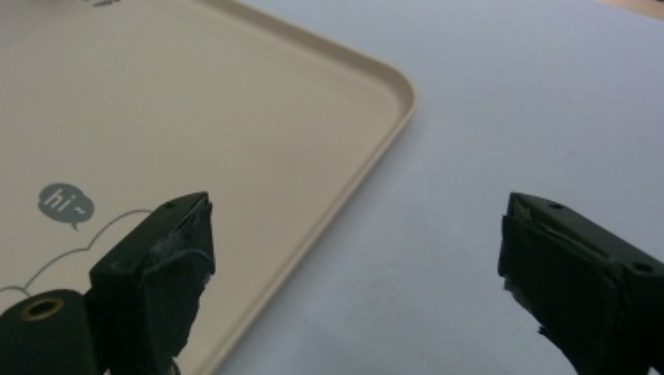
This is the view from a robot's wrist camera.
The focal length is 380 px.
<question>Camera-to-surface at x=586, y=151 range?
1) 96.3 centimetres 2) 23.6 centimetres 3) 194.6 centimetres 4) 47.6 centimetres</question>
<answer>2)</answer>
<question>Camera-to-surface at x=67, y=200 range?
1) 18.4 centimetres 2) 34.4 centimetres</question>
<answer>1)</answer>
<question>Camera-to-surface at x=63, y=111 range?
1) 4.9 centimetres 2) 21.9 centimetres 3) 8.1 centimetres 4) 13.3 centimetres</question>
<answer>2)</answer>
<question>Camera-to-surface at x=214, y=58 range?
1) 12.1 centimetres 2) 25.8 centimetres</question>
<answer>2)</answer>
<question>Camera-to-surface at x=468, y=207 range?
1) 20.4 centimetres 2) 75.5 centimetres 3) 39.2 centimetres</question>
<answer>1)</answer>
